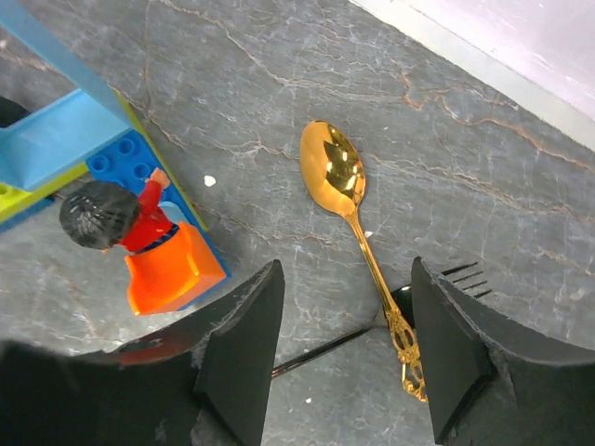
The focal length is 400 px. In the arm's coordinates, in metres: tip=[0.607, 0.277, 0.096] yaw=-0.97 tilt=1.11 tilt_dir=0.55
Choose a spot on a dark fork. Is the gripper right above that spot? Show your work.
Dark fork: at (331, 347)
Going straight down, the gripper lands at: (336, 284)
Gap right in the image ~ -0.003 m
Gap up in the image ~ -0.034 m
Image right, in the arm's axes = (cos(yaw), sin(yaw)) = (cos(-0.97), sin(-0.97)) = (0.565, -0.825)
Image up, in the arm's axes = (-sin(yaw), cos(yaw)) = (0.825, 0.565)
Move = gap right * image right + gap up * image up = -0.003 * (0.565, -0.825) + (-0.034) * (0.825, 0.565) = (-0.030, -0.017) m
New position = tip + move = (0.607, 0.277) + (-0.030, -0.017) = (0.577, 0.260) m
Length of the move = sqrt((-0.030)**2 + (-0.017)**2) = 0.034 m
Lined up (within 0.02 m)? 0.034 >= 0.02, so no
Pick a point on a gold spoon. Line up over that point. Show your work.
Gold spoon: at (331, 171)
Going straight down, the gripper lands at: (336, 284)
Gap right in the image ~ -0.005 m
Gap up in the image ~ 0.059 m
Image right, in the arm's axes = (cos(yaw), sin(yaw)) = (cos(-0.97), sin(-0.97)) = (0.565, -0.825)
Image up, in the arm's axes = (-sin(yaw), cos(yaw)) = (0.825, 0.565)
Move = gap right * image right + gap up * image up = -0.005 * (0.565, -0.825) + 0.059 * (0.825, 0.565) = (0.046, 0.037) m
New position = tip + move = (0.607, 0.277) + (0.046, 0.037) = (0.653, 0.314) m
Length of the move = sqrt(0.046**2 + 0.037**2) = 0.059 m
Lined up already (within 0.02 m)? 0.059 >= 0.02, so no
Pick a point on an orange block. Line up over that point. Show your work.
Orange block: at (168, 269)
Going straight down, the gripper lands at: (336, 284)
Gap right in the image ~ -0.080 m
Gap up in the image ~ 0.004 m
Image right, in the arm's axes = (cos(yaw), sin(yaw)) = (cos(-0.97), sin(-0.97)) = (0.565, -0.825)
Image up, in the arm's axes = (-sin(yaw), cos(yaw)) = (0.825, 0.565)
Move = gap right * image right + gap up * image up = -0.080 * (0.565, -0.825) + 0.004 * (0.825, 0.565) = (-0.042, 0.068) m
New position = tip + move = (0.607, 0.277) + (-0.042, 0.068) = (0.565, 0.345) m
Length of the move = sqrt((-0.042)**2 + 0.068**2) = 0.080 m
Lined up already (within 0.02 m)? 0.080 >= 0.02, so no
